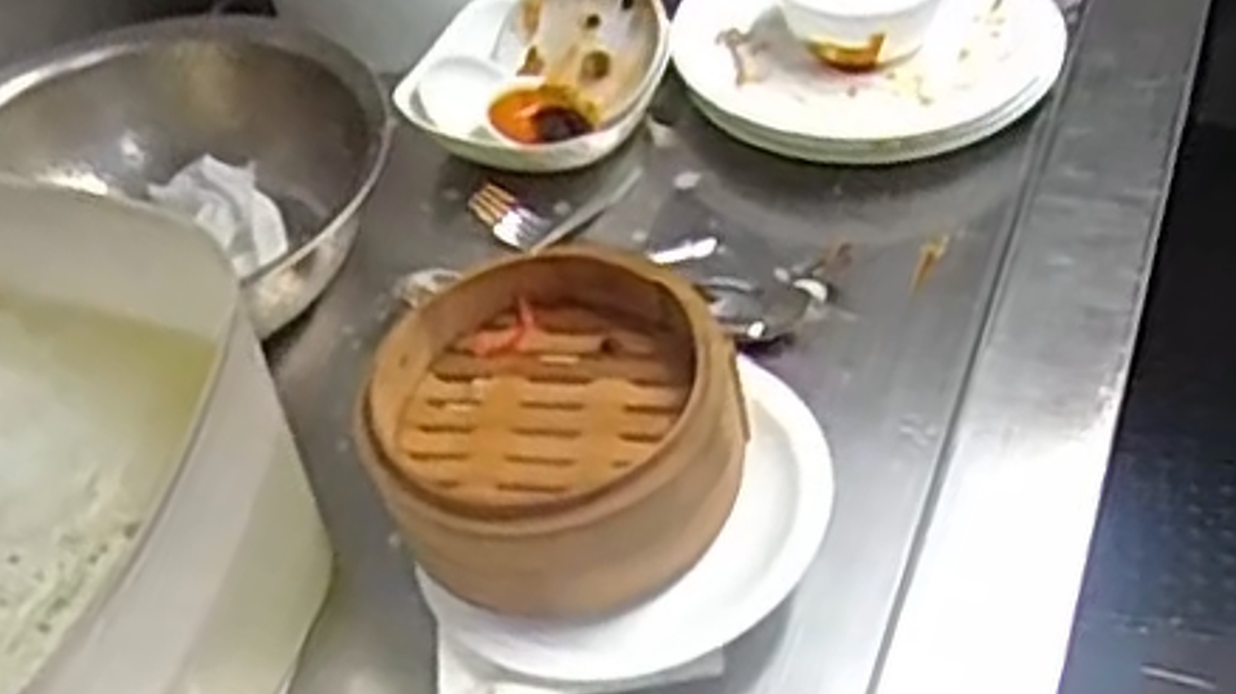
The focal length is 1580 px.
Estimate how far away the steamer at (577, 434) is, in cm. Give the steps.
Opposite edges: (358, 434), (749, 434)
Actual size ~ 17.4 cm
Size in the image = 749 - 358 = 391 px
Depth = focal length * actual size / size in the image = 1580 * 17.4 / 391 = 70.3 cm
